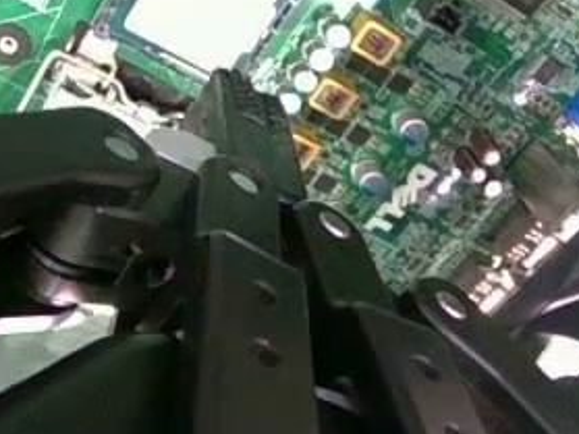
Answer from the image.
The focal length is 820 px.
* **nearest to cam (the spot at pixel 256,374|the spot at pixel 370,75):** the spot at pixel 256,374
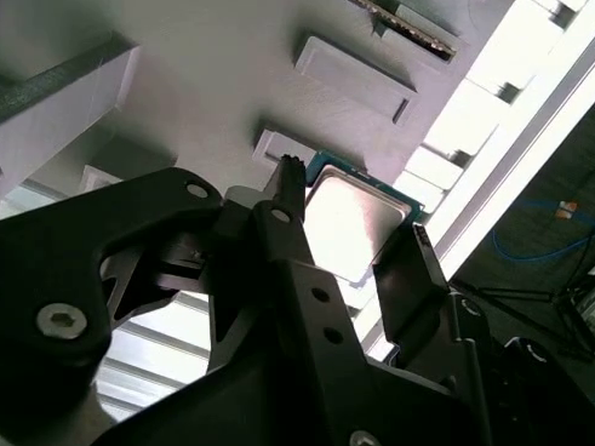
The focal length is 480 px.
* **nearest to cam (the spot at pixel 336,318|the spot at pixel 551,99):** the spot at pixel 336,318
